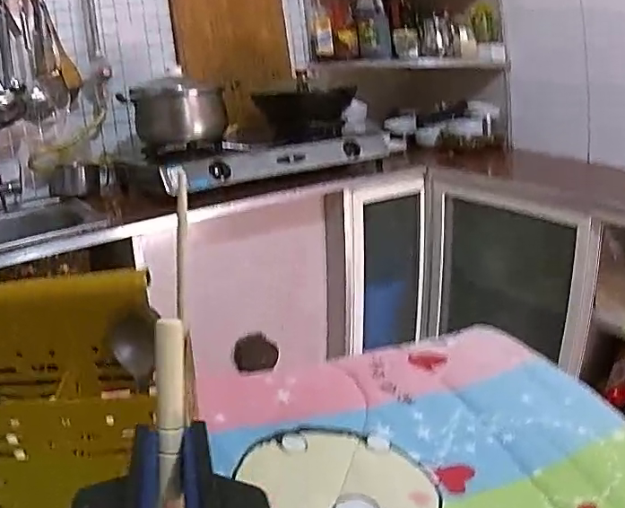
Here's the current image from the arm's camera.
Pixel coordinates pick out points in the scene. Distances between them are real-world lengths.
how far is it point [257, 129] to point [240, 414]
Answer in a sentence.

I get 1.3m.

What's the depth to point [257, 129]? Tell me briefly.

1.7m.

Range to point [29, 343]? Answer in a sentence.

Point [29, 343] sits about 0.3m away.

